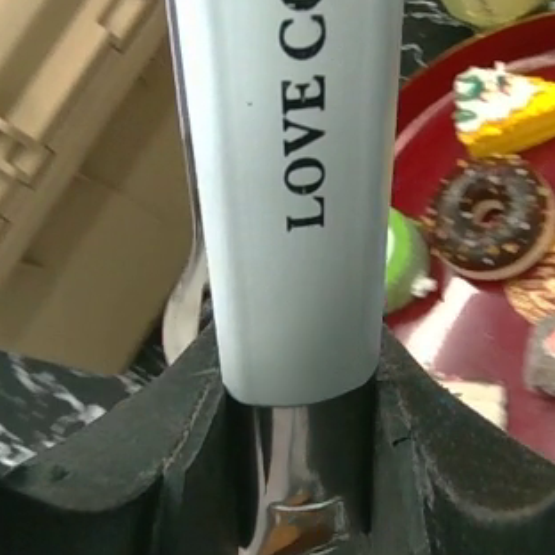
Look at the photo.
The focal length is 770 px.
Given a maximum jaw aperture of 1.1 in, is the chocolate donut near x=490, y=217 narrow enough to be grasped between the jaws?

no

When the chocolate donut near x=490, y=217 is moved to the dark red tray near x=465, y=328, is the motion up or down in the image?

down

which way should the chocolate donut near x=490, y=217 move sideways to be horizontally centered in the image? one word please.

left

